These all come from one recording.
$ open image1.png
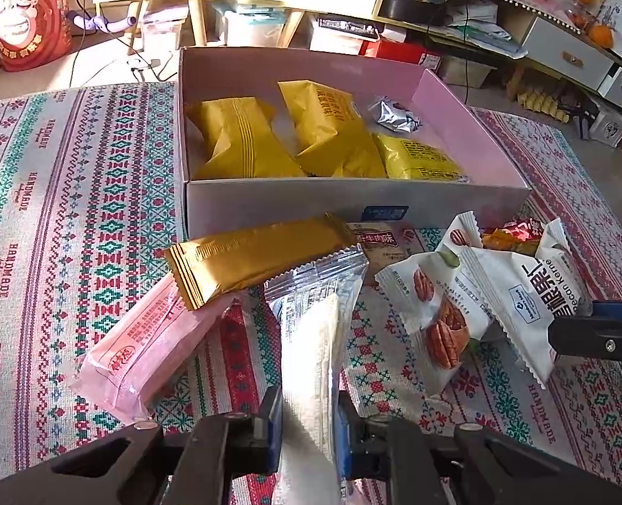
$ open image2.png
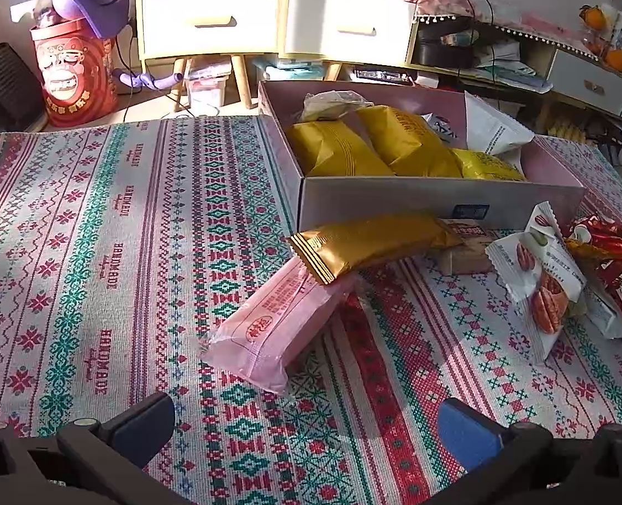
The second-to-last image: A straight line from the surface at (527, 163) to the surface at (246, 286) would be 378 millimeters long.
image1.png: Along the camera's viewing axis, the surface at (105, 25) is 946 millimeters out.
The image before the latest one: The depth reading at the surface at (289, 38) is 1130 millimeters.
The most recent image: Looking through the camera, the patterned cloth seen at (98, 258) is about 238 millimeters away.
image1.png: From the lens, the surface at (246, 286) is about 199 millimeters away.
